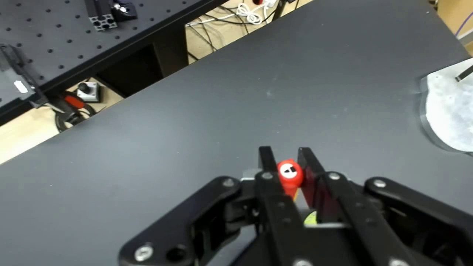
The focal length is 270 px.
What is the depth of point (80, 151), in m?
0.43
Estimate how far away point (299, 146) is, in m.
0.48
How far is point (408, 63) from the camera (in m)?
0.56
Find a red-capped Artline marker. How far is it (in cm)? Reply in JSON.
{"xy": [289, 170], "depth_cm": 15.5}
